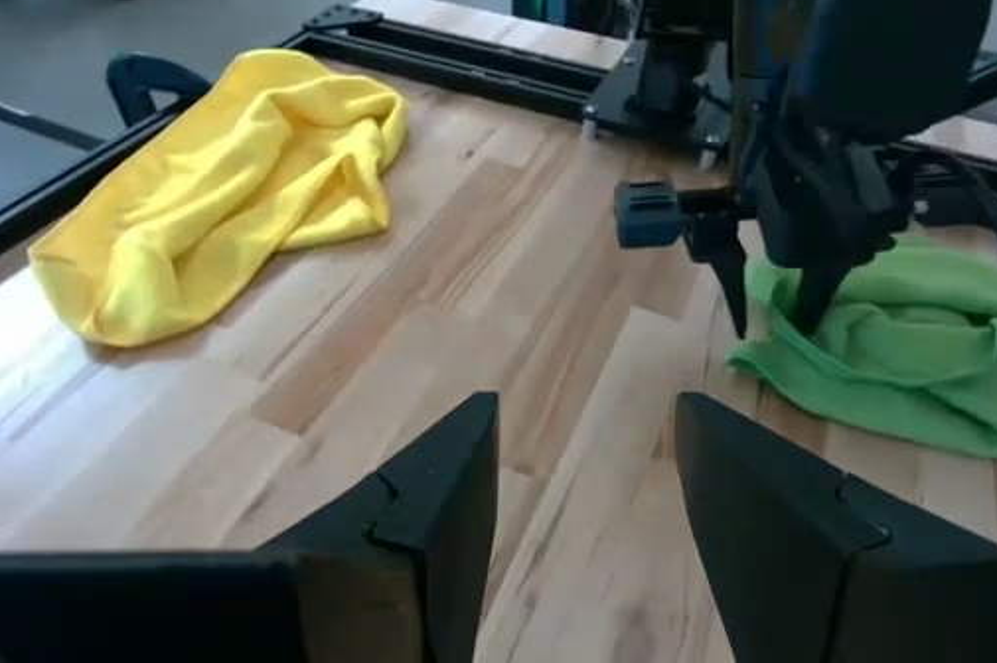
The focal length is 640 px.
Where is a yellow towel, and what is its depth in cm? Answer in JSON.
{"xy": [222, 198], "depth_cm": 44.5}
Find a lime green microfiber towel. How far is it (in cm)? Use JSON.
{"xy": [911, 350], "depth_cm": 37.5}
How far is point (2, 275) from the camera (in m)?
0.43
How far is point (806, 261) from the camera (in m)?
0.32
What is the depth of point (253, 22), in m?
2.79
